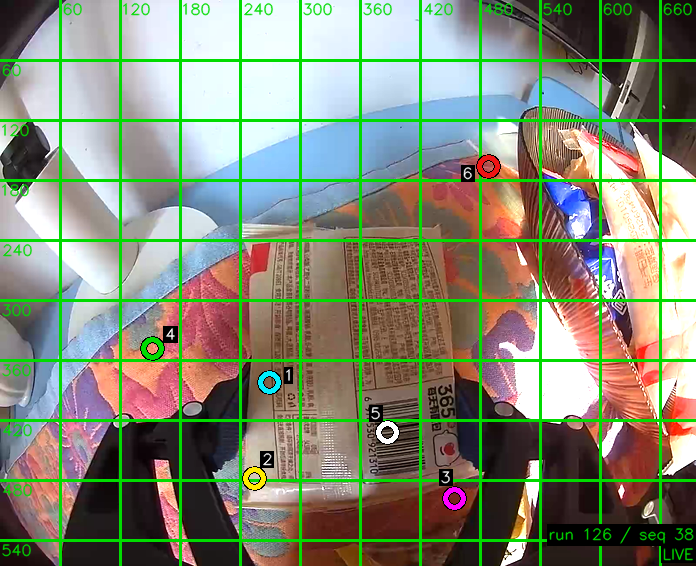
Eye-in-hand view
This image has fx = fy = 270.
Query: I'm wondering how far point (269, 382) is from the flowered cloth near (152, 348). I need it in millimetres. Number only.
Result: 74
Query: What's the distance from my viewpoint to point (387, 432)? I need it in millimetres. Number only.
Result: 85
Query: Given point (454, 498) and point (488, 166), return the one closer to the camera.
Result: point (454, 498)
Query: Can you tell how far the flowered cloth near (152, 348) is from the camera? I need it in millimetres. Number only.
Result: 110
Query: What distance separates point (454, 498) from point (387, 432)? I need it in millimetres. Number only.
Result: 57
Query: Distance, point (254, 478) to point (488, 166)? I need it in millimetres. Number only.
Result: 257
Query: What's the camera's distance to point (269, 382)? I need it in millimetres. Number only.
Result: 94
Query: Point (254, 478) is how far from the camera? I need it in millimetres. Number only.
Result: 77
